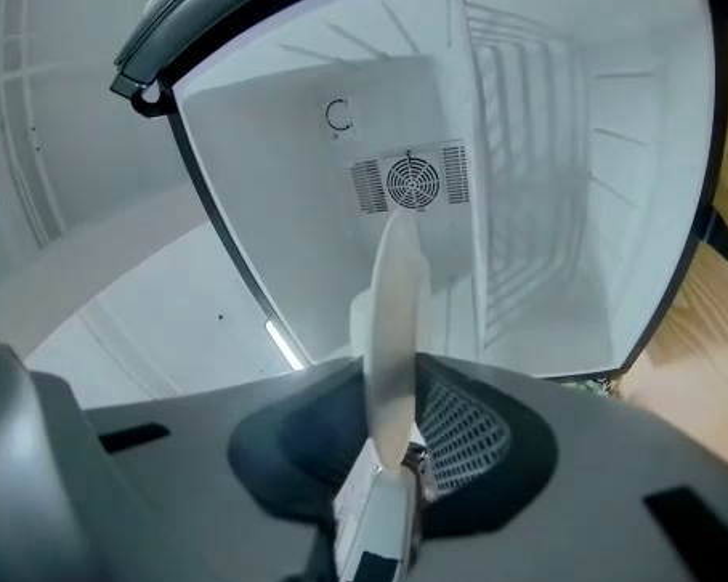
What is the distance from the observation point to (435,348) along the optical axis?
0.309 m

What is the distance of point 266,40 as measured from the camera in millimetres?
100

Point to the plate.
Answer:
(396, 300)

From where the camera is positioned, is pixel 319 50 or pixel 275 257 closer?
pixel 319 50

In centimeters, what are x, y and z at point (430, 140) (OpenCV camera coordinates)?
(8.6, -20.0, 27.2)

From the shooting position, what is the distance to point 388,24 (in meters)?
0.109

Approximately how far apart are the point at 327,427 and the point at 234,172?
231 mm

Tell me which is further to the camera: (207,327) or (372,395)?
(207,327)

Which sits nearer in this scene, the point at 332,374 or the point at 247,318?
the point at 332,374

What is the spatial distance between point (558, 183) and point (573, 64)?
159 millimetres

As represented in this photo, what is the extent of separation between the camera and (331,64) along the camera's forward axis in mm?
180

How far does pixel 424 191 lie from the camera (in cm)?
32.2

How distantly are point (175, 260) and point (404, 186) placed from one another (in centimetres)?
222.1

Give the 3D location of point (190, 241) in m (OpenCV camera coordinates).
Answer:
(-1.527, -0.369, 1.883)

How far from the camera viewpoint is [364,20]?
0.098m

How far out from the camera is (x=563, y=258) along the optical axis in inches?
11.85

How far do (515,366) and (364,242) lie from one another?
0.999 feet

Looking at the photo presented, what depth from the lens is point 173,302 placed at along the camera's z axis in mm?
1842
